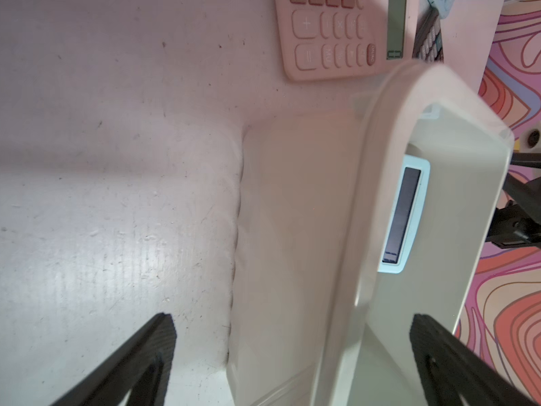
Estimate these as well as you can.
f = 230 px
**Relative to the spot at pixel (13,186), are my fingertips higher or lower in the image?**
The fingertips are lower in the image.

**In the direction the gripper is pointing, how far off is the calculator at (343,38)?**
I'd say 0.181 m.

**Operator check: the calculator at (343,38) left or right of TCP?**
Right, no doubt.

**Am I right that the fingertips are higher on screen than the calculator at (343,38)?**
No.

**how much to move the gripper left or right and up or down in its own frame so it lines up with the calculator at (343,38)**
It's 0.034 m right and 0.117 m up.

